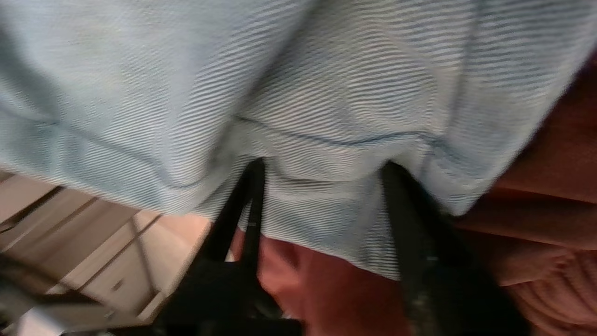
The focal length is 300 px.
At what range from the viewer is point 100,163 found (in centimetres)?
13.3

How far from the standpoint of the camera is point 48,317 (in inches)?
13.41

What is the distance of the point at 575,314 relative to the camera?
8.2 cm

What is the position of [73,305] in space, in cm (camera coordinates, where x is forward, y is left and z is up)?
(36.8, 27.7, -16.6)

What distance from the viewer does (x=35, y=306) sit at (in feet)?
1.139

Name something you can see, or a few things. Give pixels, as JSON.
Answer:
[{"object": "brown cloth", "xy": [326, 289]}]

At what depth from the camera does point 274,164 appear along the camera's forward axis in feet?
0.362

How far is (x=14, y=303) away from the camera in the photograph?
0.346 meters

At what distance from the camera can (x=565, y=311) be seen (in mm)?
83

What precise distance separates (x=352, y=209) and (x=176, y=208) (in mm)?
74

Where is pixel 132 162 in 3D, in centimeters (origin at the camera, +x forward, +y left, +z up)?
(12.8, 7.1, 0.3)

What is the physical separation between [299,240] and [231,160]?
0.140 ft

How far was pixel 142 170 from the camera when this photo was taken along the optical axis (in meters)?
0.127
